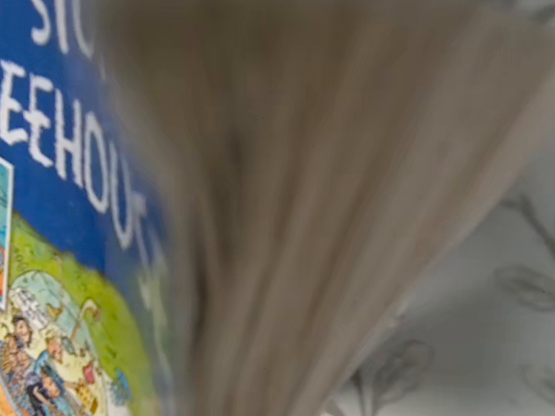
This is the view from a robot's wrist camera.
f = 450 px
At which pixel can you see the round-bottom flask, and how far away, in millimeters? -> can't see any round-bottom flask
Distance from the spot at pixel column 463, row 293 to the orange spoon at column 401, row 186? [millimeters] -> orange spoon not found
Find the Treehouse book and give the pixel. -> column 30, row 262
